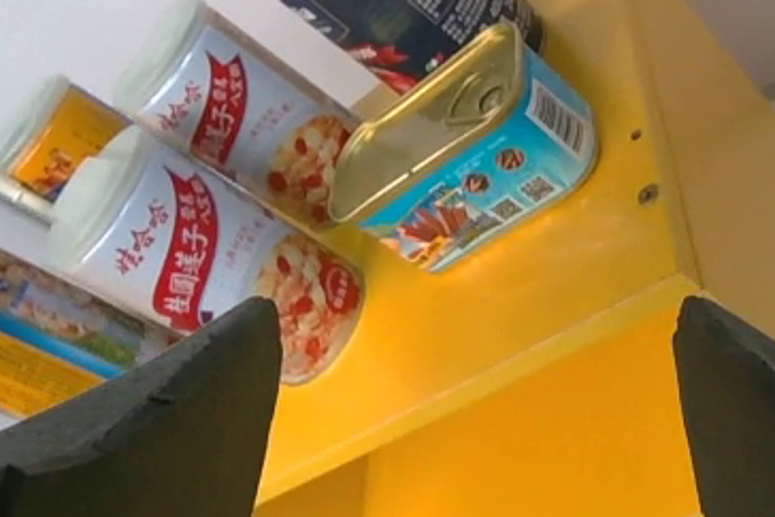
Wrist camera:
Suppose a sheet of paper hides the photo's right half. Would most of the tin near (154, 232) be hidden?
Answer:
No
To reach the tin near (154, 232) from the image centre, should the gripper move towards or away from the image's left edge?
Answer:
Towards
